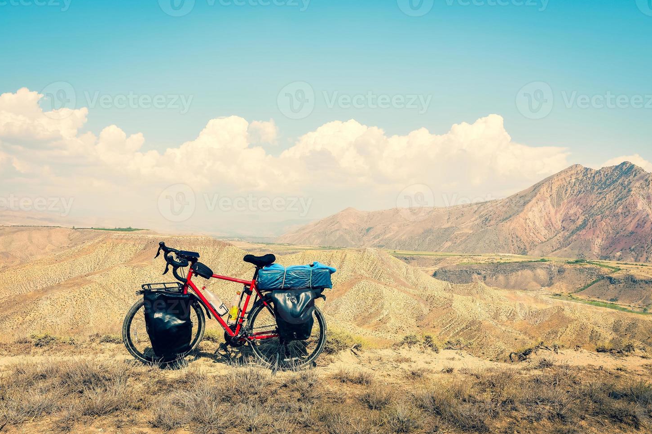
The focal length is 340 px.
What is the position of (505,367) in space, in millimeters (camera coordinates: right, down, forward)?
(4124, 3476, 7691)

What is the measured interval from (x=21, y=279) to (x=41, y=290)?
28.8ft

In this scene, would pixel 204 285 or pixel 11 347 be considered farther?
pixel 11 347

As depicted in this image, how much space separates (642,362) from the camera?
8.44 metres

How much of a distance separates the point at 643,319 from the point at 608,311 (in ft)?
27.2

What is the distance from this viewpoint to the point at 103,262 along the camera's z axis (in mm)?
39312

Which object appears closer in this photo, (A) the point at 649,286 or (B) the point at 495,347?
(B) the point at 495,347

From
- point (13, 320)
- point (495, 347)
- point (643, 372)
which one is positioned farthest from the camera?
point (13, 320)

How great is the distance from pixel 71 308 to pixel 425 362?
91.0 ft

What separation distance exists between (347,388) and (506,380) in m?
2.91

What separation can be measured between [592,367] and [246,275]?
102 feet

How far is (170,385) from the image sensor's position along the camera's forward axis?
530 cm

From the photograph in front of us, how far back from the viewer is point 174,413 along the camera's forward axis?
4412mm

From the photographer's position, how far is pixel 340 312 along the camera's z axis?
2733 centimetres

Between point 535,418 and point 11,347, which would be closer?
point 535,418

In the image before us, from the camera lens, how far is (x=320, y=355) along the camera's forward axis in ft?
23.4

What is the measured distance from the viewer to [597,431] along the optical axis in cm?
453

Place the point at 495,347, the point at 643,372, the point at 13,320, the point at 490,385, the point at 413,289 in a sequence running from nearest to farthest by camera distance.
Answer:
the point at 490,385
the point at 643,372
the point at 495,347
the point at 13,320
the point at 413,289

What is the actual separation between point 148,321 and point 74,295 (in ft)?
85.7

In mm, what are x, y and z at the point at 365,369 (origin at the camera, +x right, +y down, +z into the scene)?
(799, 3084, 6751)

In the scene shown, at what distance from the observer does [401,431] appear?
436 cm

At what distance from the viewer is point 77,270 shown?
1460 inches

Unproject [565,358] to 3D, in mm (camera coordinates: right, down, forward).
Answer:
(6343, 3776, 8876)
